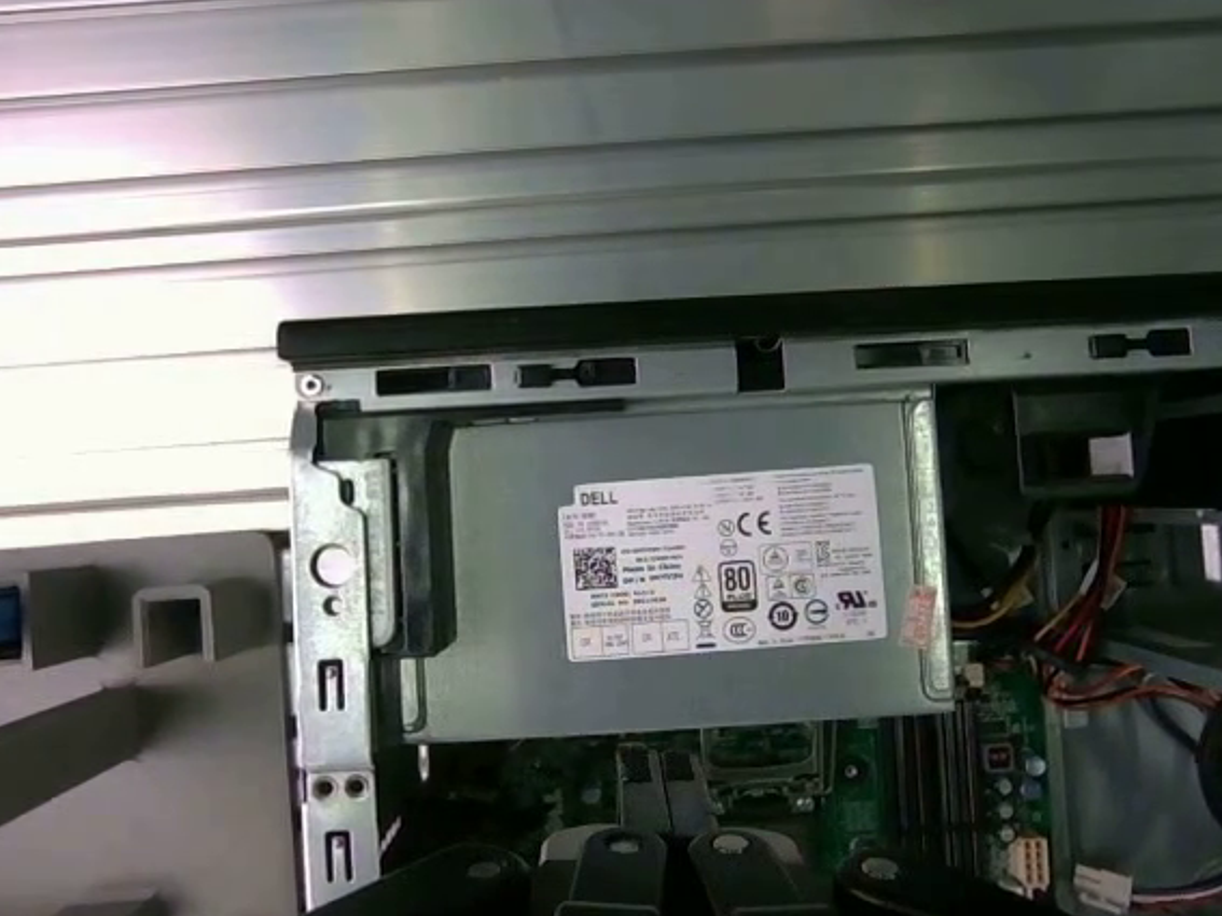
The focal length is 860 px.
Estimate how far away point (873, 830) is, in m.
0.339
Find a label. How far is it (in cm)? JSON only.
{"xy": [716, 561], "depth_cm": 20.6}
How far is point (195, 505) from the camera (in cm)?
36.5
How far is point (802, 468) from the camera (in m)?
0.207
